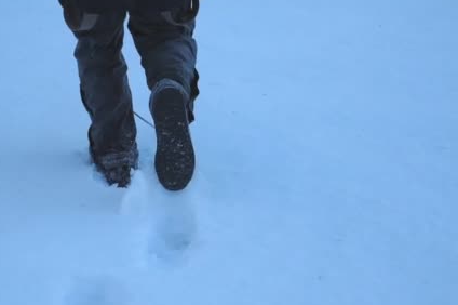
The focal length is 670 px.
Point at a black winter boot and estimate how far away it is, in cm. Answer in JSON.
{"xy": [172, 135], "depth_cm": 175.1}
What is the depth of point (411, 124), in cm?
220.6
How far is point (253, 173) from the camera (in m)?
1.980
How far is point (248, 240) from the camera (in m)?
1.739
